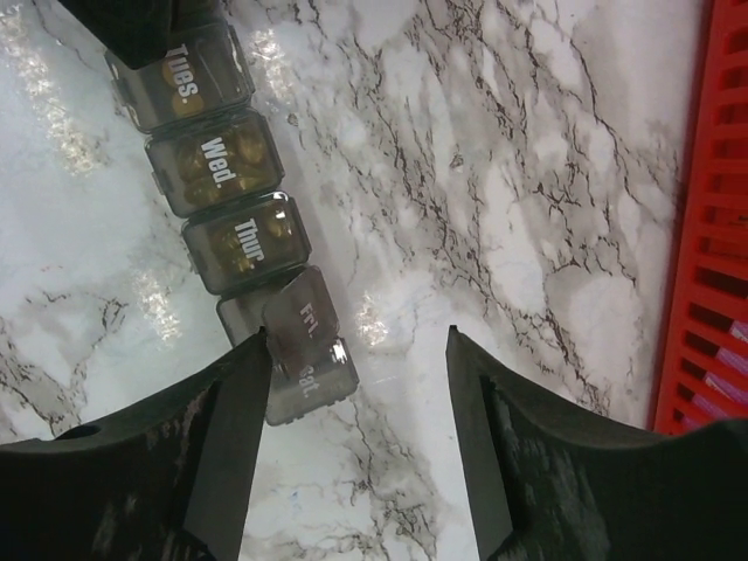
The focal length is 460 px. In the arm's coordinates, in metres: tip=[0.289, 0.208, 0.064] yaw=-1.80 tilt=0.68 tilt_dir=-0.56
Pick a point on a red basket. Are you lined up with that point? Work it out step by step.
Red basket: at (705, 359)
Going straight down, the gripper lands at: (341, 317)
Error right in the picture ≈ 0.169 m
Error up in the picture ≈ -0.032 m
Picture right, in the arm's axes = (cos(yaw), sin(yaw)) = (cos(-1.80), sin(-1.80)) = (-0.227, -0.974)
Picture up, in the arm's axes = (-sin(yaw), cos(yaw)) = (0.974, -0.227)
Move = error right × picture right + error up × picture up = 0.169 × (-0.227, -0.974) + (-0.032) × (0.974, -0.227) = (-0.070, -0.157) m
Goal = tip + move = (0.289, 0.208) + (-0.070, -0.157) = (0.219, 0.051) m
Distance to move = √((-0.070)² + (-0.157)²) = 0.172 m
Lined up (within 0.02 m)? 0.172 ≥ 0.02, so no
